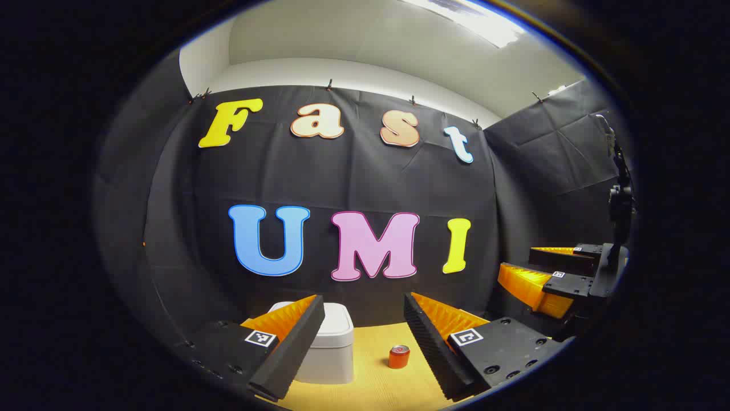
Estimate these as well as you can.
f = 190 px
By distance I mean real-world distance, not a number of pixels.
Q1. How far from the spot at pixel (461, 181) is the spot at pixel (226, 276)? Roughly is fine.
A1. About 1226mm apart.

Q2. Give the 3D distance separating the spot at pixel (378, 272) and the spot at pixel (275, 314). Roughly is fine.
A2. They're about 646mm apart.

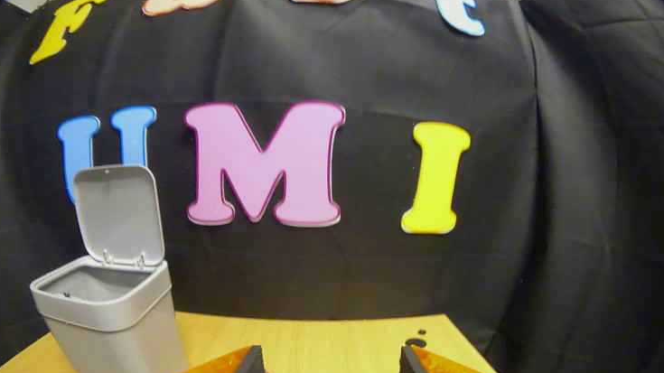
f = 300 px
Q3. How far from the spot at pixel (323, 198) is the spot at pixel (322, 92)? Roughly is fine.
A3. About 274mm apart.

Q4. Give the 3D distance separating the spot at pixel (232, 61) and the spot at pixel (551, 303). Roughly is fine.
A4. They're about 1155mm apart.

